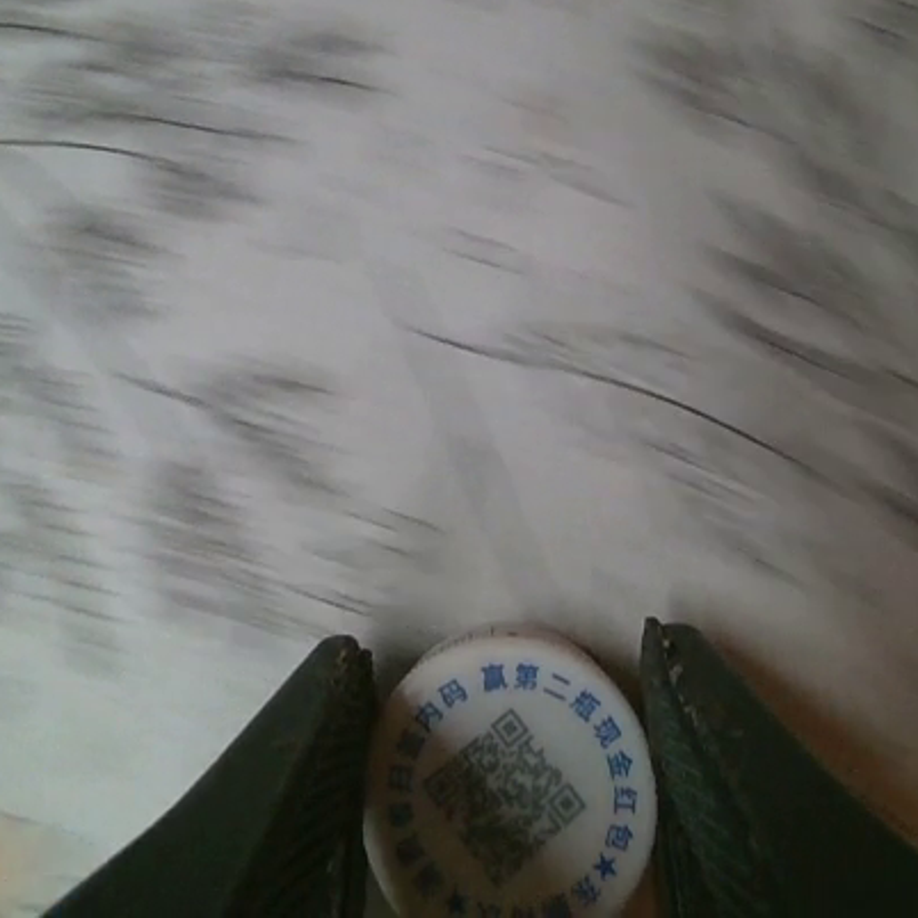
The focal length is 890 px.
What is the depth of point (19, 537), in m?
0.103
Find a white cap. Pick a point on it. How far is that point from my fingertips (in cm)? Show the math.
Where the fingertips would meet: at (503, 676), depth ≈ 9.6 cm
White cap: at (510, 804), depth ≈ 8.4 cm
Forward = object depth - fingertip depth = 8.4 - 9.6 = -1.2 cm
Right of the fingertips ≈ 0.0 cm
Down from the fingertips ≈ 0.9 cm
Total distance = √(forward² + right² + down²) = √((-1.2)² + 0.0² + 0.9²) = 1.5 cm
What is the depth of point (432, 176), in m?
0.114
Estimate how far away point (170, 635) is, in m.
0.100
